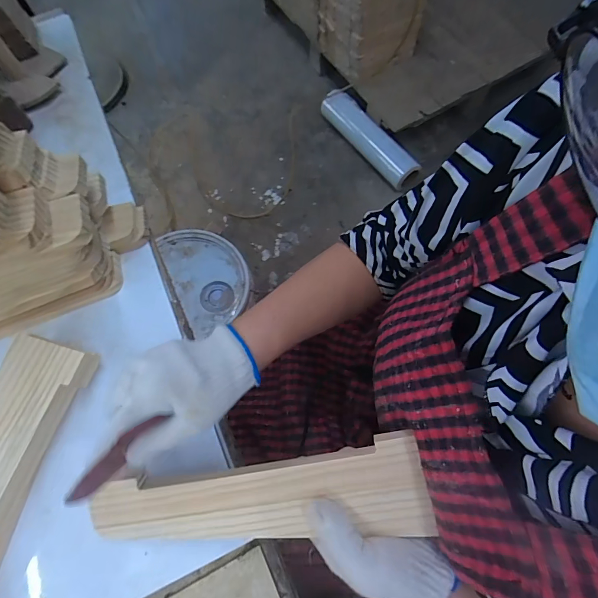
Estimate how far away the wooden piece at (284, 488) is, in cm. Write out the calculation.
Opposite edges: (89, 501), (429, 497)
True size ≈ 29.0 cm
Size in pixels = √((429 − 89)² + (501 − 497)²) = 340 px
Focal length ≈ 360 px
Depth = focal length × true size / size in pixels = 360 × 29.0 / 340 = 30.7 cm
